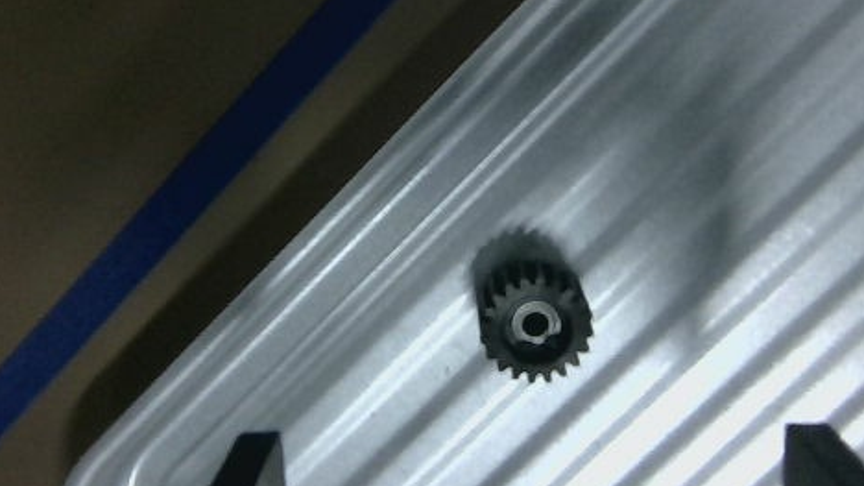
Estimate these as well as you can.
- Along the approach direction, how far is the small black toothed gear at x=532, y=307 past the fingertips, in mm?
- 7 millimetres
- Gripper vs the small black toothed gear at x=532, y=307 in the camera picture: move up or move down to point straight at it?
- up
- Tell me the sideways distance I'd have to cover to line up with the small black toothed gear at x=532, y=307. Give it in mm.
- right by 1 millimetre
